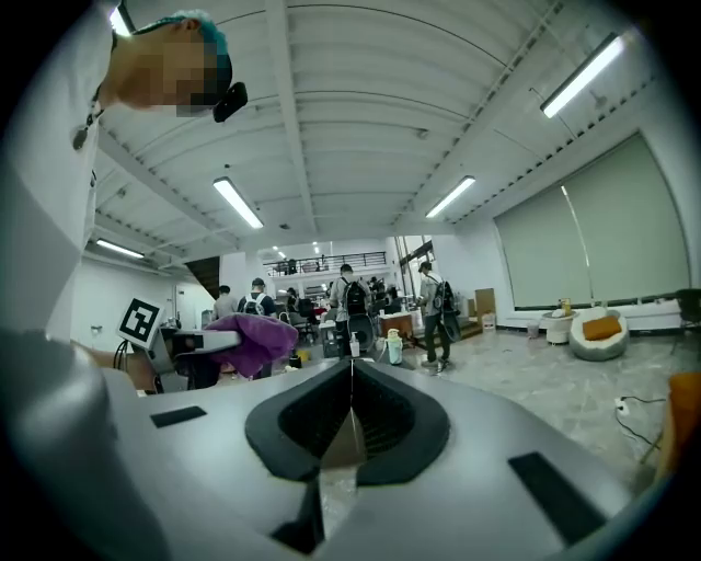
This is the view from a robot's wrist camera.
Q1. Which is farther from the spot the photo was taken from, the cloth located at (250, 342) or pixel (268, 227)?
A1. Pixel (268, 227)

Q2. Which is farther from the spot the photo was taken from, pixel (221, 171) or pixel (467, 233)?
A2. Pixel (467, 233)

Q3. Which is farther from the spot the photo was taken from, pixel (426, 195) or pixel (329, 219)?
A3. Pixel (329, 219)

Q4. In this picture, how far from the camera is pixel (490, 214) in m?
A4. 3.03 m

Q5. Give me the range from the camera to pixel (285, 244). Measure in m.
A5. 3.46 m

